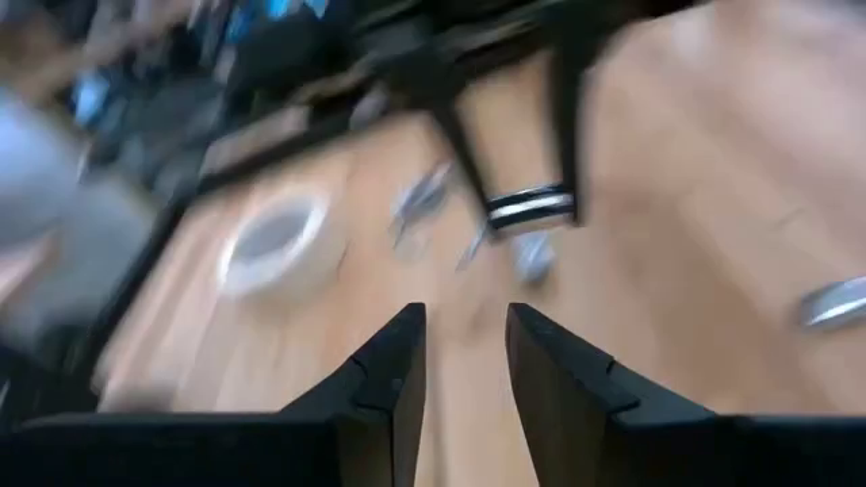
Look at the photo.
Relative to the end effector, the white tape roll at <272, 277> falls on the left.
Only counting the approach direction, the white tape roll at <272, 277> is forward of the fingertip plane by 21.8 centimeters.
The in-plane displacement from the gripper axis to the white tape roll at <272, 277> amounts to 13.9 centimeters to the left and 8.4 centimeters down.
